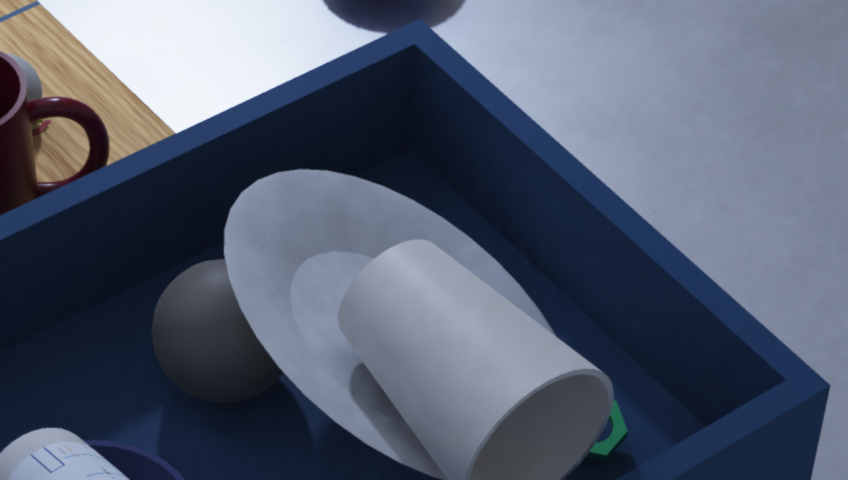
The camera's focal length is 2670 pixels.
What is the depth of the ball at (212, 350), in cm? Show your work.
True span: about 6.3 cm
Opposite edges: (175, 278), (238, 401)
Span in pixels = sqrt((238 - 175)^2 + (401 - 278)^2) = 138 px
Depth = focal length * true span / span in pixels = 2670 * 6.3 / 138 = 121.9 cm
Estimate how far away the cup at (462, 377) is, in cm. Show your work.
True span: about 12.6 cm
Opposite edges: (347, 290), (577, 465)
Span in pixels = sqrt((577 - 347)^2 + (465 - 290)^2) = 289 px
Depth = focal length * true span / span in pixels = 2670 * 12.6 / 289 = 116.4 cm
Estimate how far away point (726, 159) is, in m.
1.377
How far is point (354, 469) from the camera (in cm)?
122.0
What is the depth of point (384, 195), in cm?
128.4
